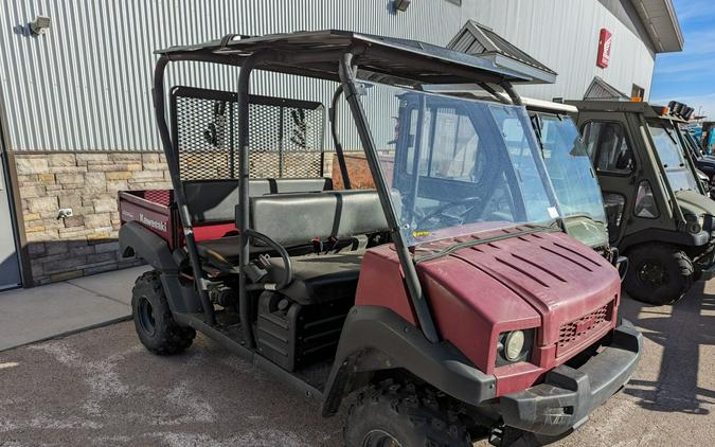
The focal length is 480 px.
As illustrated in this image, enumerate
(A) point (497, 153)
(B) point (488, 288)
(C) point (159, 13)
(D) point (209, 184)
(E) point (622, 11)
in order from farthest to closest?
(E) point (622, 11)
(C) point (159, 13)
(D) point (209, 184)
(A) point (497, 153)
(B) point (488, 288)

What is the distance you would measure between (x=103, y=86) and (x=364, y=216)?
12.5 feet

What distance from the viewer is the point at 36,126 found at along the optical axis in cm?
481

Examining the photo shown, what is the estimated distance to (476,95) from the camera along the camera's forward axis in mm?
2748

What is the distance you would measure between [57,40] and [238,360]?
12.6ft

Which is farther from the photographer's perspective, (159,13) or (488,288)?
(159,13)

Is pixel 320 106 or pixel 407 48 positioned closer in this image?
pixel 407 48

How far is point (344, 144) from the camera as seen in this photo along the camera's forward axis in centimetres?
570

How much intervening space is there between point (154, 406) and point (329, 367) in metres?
1.21

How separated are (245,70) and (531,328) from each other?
6.06 feet

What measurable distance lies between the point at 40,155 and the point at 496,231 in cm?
471

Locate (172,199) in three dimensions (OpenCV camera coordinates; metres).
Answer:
(-1.51, -0.19, 3.87)

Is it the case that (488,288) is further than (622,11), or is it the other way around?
(622,11)

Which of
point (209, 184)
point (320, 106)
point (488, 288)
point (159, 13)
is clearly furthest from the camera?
point (159, 13)

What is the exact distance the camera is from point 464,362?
1698 mm

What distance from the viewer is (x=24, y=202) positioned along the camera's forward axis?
4.83 meters

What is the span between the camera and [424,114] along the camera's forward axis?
87.0 inches

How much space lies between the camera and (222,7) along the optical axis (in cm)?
620

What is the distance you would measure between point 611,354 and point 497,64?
1597 millimetres

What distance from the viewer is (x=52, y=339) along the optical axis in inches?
151

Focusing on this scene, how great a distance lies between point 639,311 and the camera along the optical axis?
482 centimetres

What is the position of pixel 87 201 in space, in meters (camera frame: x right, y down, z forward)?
(-3.02, -0.24, 5.31)

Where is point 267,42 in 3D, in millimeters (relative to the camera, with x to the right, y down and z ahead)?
(-417, -836, 2201)
